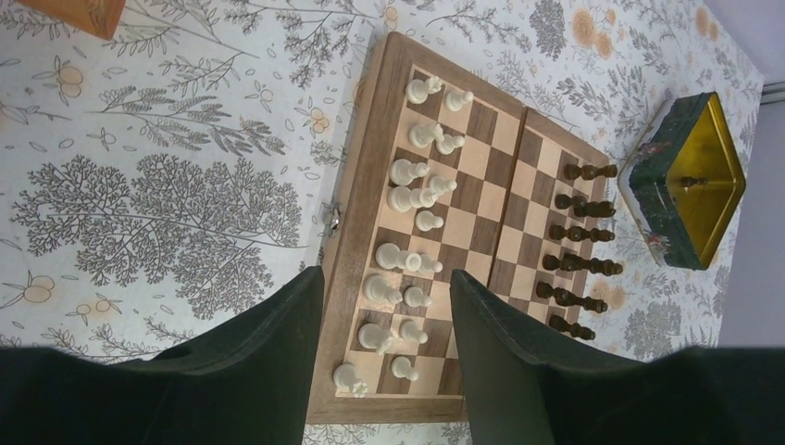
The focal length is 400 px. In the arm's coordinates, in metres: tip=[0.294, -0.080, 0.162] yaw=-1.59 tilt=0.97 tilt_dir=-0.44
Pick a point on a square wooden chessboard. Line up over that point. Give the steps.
Square wooden chessboard: pixel (500, 213)
Going straight down, the gripper lands at: (279, 249)
Error right in the image ≈ 0.188 m
Error up in the image ≈ 0.028 m
Image right, in the arm's axes = (cos(yaw), sin(yaw)) = (cos(-1.59), sin(-1.59)) = (-0.019, -1.000)
Image up, in the arm's axes = (-sin(yaw), cos(yaw)) = (1.000, -0.019)
Move = error right × image right + error up × image up = 0.188 × (-0.019, -1.000) + 0.028 × (1.000, -0.019) = (0.024, -0.189) m
Target = tip + move = (0.294, -0.080) + (0.024, -0.189) = (0.318, -0.269) m
Length of the move = √(0.024² + (-0.189)²) = 0.191 m
Lined up before the move (within 0.02 m)? 0.191 ≥ 0.02, so no
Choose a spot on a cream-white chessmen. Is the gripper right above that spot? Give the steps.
Cream-white chessmen: pixel (420, 88)
Going straight down, the gripper lands at: (279, 249)
Error right in the image ≈ 0.092 m
Error up in the image ≈ 0.118 m
Image right, in the arm's axes = (cos(yaw), sin(yaw)) = (cos(-1.59), sin(-1.59)) = (-0.019, -1.000)
Image up, in the arm's axes = (-sin(yaw), cos(yaw)) = (1.000, -0.019)
Move = error right × image right + error up × image up = 0.092 × (-0.019, -1.000) + 0.118 × (1.000, -0.019) = (0.116, -0.094) m
Target = tip + move = (0.294, -0.080) + (0.116, -0.094) = (0.410, -0.174) m
Length of the move = √(0.116² + (-0.094)²) = 0.149 m
Lined up (within 0.02 m)? 0.149 ≥ 0.02, so no
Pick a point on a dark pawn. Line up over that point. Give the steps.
Dark pawn: pixel (565, 201)
Going straight down, the gripper lands at: (279, 249)
Error right in the image ≈ 0.266 m
Error up in the image ≈ 0.041 m
Image right, in the arm's axes = (cos(yaw), sin(yaw)) = (cos(-1.59), sin(-1.59)) = (-0.019, -1.000)
Image up, in the arm's axes = (-sin(yaw), cos(yaw)) = (1.000, -0.019)
Move = error right × image right + error up × image up = 0.266 × (-0.019, -1.000) + 0.041 × (1.000, -0.019) = (0.036, -0.267) m
Target = tip + move = (0.294, -0.080) + (0.036, -0.267) = (0.330, -0.347) m
Length of the move = √(0.036² + (-0.267)²) = 0.269 m
Lined up before the move (within 0.02 m)? 0.269 ≥ 0.02, so no
